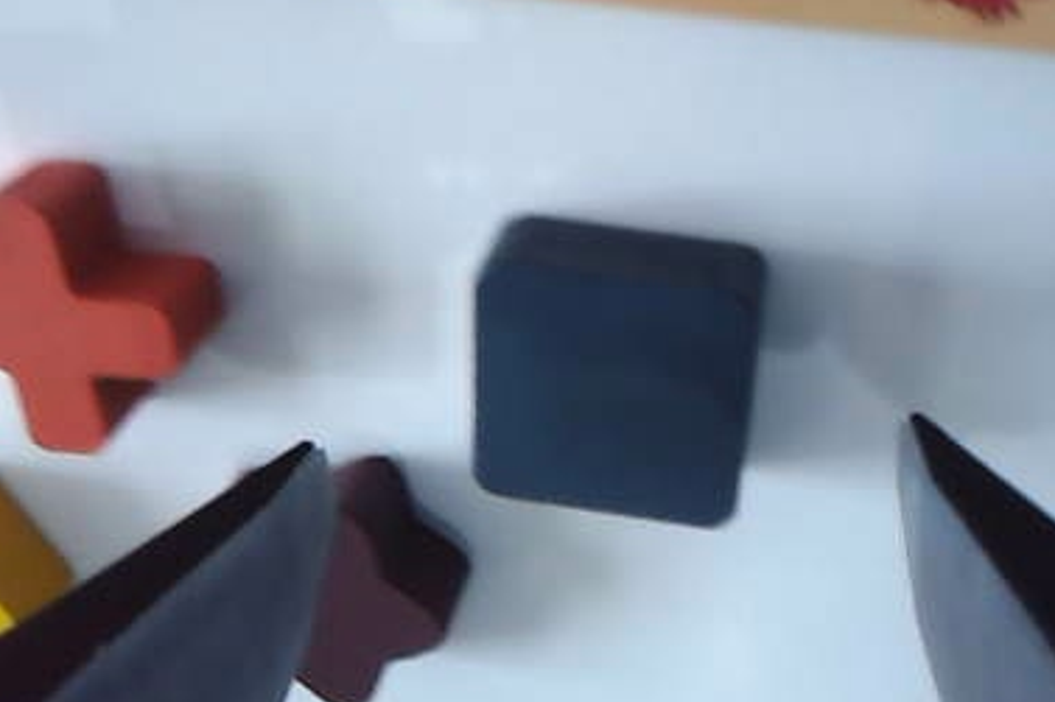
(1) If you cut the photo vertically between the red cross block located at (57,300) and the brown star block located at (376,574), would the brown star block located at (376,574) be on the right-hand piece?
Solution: yes
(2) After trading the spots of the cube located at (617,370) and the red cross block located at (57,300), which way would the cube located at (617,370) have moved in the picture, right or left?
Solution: left
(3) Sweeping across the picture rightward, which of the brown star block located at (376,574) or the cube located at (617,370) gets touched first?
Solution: the brown star block
